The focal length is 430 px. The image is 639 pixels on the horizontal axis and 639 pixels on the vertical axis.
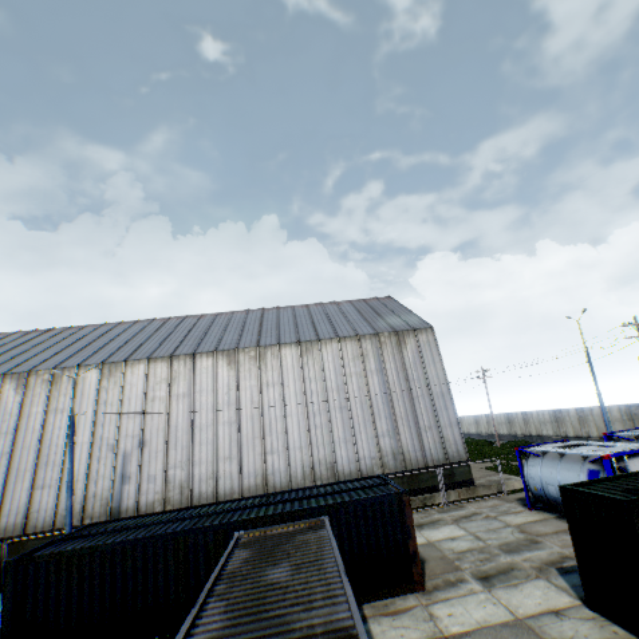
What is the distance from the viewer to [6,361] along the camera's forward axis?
106ft

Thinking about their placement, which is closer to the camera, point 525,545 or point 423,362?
point 525,545

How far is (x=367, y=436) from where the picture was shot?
28156mm

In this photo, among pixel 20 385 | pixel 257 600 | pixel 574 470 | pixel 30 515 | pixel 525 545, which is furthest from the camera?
pixel 20 385

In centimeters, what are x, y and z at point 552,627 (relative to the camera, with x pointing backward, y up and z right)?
(-1037, -760, 577)

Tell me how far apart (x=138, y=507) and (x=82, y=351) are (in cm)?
1307

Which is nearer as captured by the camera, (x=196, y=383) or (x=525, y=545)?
(x=525, y=545)

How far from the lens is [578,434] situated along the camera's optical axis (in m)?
41.7

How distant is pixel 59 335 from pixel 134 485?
1863cm

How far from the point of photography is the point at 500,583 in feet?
43.9

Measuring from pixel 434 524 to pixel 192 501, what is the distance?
14.0 meters

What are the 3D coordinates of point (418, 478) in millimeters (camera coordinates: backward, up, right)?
(-27083, -10138, 6386)

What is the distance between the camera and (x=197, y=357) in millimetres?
30493

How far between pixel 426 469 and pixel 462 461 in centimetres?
241

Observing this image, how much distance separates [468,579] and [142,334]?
30.9m

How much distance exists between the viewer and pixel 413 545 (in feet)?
46.6

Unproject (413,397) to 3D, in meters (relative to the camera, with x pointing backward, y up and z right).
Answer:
(-29.34, -5.43, 6.59)

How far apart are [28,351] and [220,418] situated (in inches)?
674

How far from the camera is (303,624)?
6.23 metres

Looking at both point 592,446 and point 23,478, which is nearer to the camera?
point 592,446

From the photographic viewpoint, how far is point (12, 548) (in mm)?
25475

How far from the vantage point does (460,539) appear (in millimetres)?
18406

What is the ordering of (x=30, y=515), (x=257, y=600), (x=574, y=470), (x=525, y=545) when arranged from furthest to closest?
(x=30, y=515)
(x=574, y=470)
(x=525, y=545)
(x=257, y=600)
